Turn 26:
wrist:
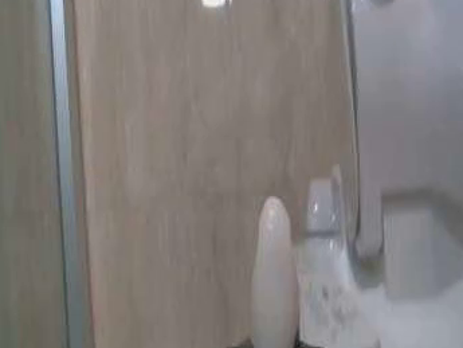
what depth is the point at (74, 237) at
673 millimetres.
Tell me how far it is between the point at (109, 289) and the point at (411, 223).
446 millimetres.
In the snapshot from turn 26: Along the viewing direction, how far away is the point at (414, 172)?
403 millimetres.
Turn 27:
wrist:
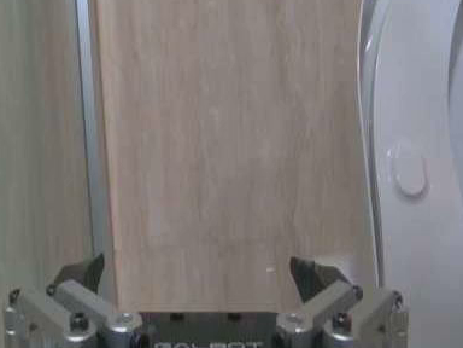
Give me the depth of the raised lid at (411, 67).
461 millimetres.
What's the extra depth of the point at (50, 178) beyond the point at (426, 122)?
104 millimetres.
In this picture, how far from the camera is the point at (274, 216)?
696 millimetres.
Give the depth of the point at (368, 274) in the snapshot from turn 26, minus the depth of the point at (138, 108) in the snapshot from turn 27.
-251 millimetres.
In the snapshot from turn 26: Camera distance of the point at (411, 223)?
424 millimetres.
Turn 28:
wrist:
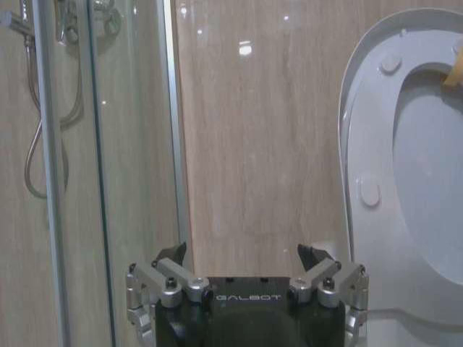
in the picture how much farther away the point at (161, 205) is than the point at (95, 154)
261 millimetres.
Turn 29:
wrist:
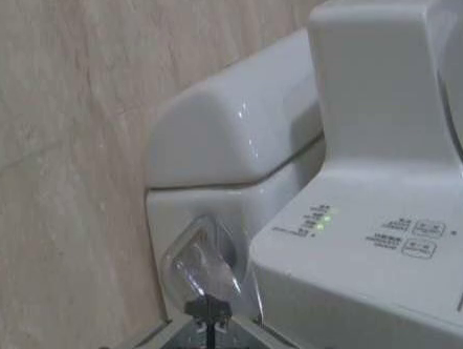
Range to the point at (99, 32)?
354 millimetres.
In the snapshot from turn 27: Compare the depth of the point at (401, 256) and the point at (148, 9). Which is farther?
The point at (148, 9).
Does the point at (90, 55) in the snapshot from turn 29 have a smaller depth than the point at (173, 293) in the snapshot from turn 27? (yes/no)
Yes.
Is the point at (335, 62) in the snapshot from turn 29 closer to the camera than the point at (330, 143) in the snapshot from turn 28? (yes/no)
Yes.
